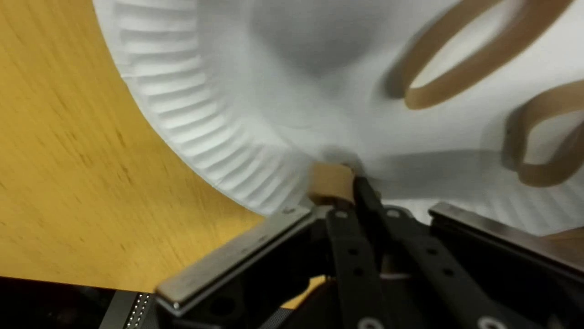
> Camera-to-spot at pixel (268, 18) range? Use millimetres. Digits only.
119
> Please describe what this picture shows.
A black and grey gripper reaches over a white paper plate holding tan, band-like loops, on a yellowish wooden surface.
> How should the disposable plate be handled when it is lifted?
Gently, by the rim, keeping it level.
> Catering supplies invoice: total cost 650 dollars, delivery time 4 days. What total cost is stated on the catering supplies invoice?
The stated total cost is 650 dollars.
